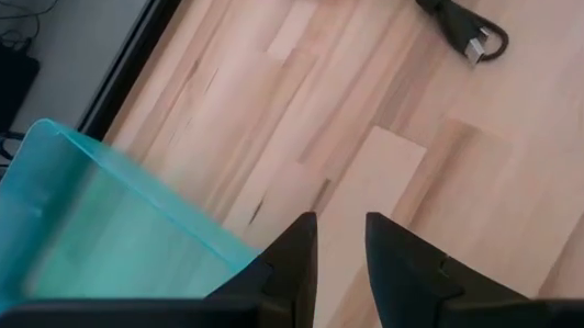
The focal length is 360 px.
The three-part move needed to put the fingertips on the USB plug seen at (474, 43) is 0.095 metres right, 0.054 metres up and 0.146 metres forward.
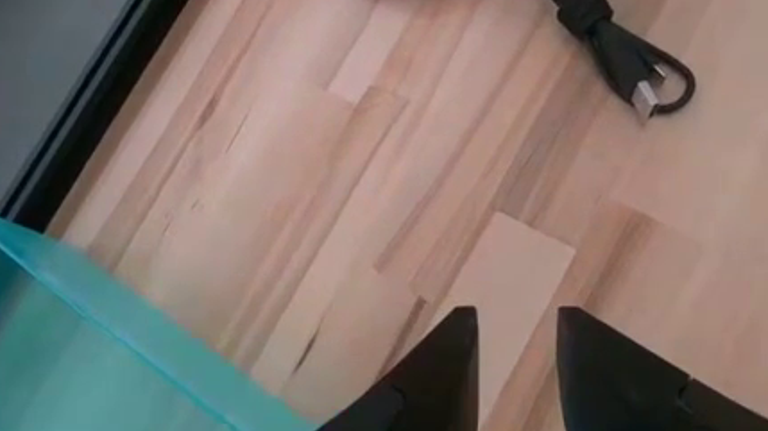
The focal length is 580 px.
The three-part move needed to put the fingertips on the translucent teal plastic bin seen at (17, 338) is 0.272 metres left, 0.114 metres down and 0.194 metres forward.
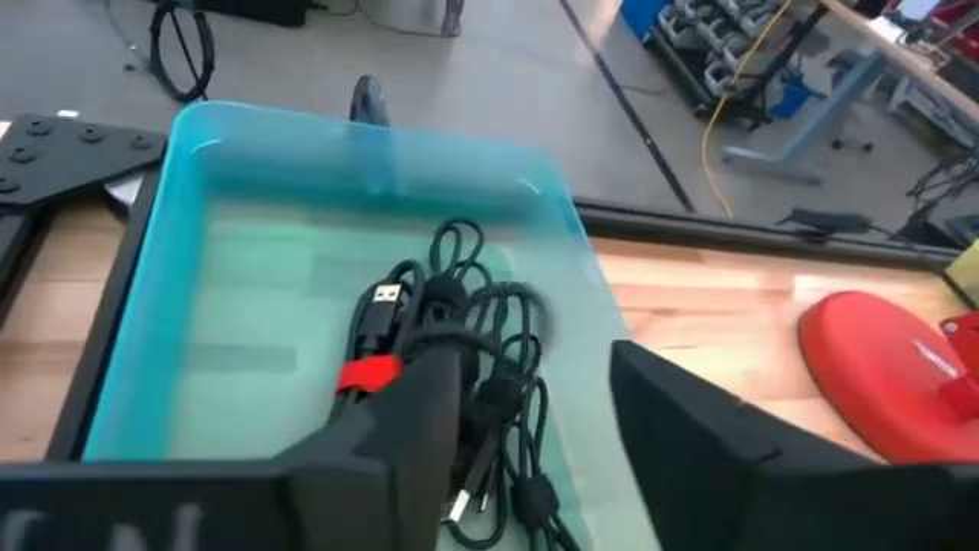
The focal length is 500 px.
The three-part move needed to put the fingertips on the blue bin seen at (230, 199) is 0.151 metres left, 0.006 metres up and 0.164 metres forward.
